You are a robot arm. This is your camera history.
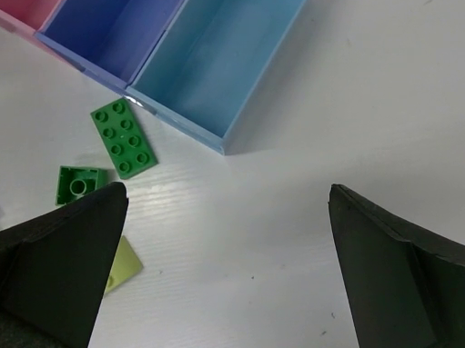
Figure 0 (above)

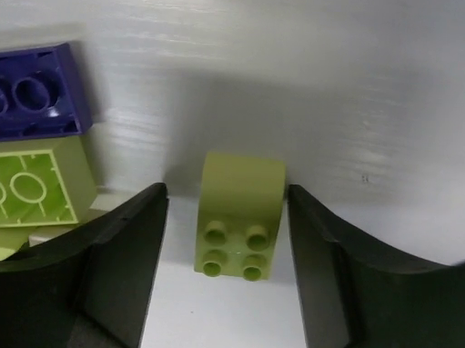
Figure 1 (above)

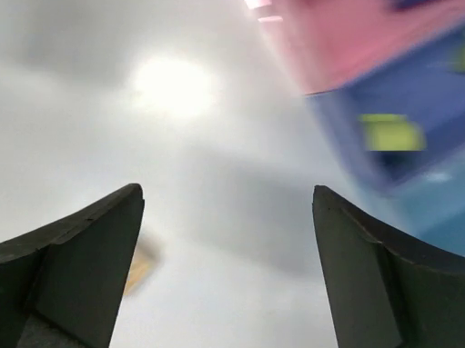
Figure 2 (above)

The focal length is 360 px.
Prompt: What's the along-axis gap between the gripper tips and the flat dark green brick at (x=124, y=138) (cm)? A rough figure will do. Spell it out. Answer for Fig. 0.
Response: Twelve centimetres.

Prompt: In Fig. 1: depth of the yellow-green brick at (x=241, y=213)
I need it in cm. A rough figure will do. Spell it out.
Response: Thirteen centimetres.

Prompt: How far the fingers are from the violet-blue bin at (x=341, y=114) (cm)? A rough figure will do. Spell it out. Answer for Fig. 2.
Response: Fourteen centimetres.

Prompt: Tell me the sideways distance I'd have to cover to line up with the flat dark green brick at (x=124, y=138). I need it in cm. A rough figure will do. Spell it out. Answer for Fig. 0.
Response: Nine centimetres to the left.

